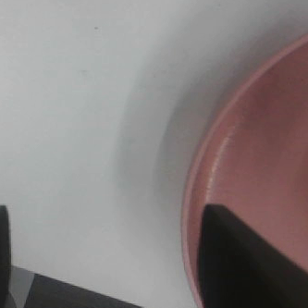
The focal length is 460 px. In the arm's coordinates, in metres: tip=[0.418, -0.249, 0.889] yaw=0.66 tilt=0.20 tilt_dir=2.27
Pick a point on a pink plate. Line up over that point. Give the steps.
Pink plate: at (268, 147)
Spot straight below the gripper: (98, 135)
Error right in the image ≈ 0.093 m
Error up in the image ≈ -0.005 m
Image right, in the arm's axes = (cos(yaw), sin(yaw)) = (cos(0.66), sin(0.66)) = (0.790, 0.613)
Image up, in the arm's axes = (-sin(yaw), cos(yaw)) = (-0.613, 0.790)
Move = error right × image right + error up × image up = 0.093 × (0.790, 0.613) + (-0.005) × (-0.613, 0.790) = (0.077, 0.053) m
Target = tip + move = (0.418, -0.249) + (0.077, 0.053) = (0.495, -0.196) m
Length of the move = √(0.077² + 0.053²) = 0.093 m
Lined up before the move (within 0.02 m)? 0.093 ≥ 0.02, so no
